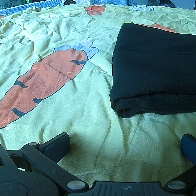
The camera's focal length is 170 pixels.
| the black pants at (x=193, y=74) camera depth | 177mm |
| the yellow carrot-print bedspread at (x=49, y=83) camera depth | 230mm |
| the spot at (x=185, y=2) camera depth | 1979mm |
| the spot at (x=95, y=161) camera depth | 134mm |
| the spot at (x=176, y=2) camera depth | 2027mm |
